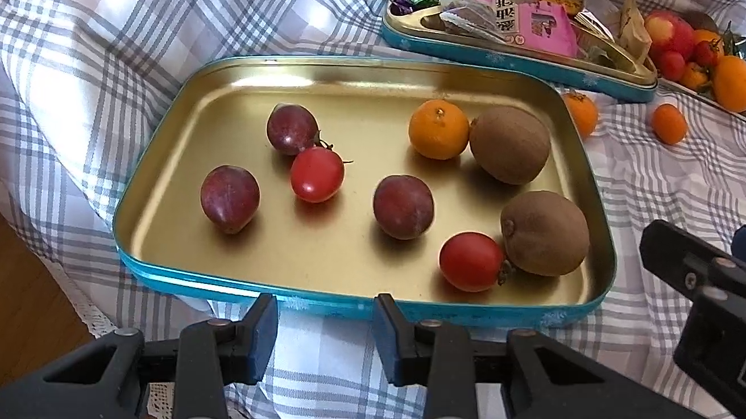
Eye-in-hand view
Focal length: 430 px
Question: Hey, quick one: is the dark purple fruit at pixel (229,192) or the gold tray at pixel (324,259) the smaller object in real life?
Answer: The dark purple fruit

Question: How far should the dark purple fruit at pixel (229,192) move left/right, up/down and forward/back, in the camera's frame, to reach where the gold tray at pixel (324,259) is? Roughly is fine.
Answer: 57 millimetres to the right / 41 millimetres down / 6 millimetres forward

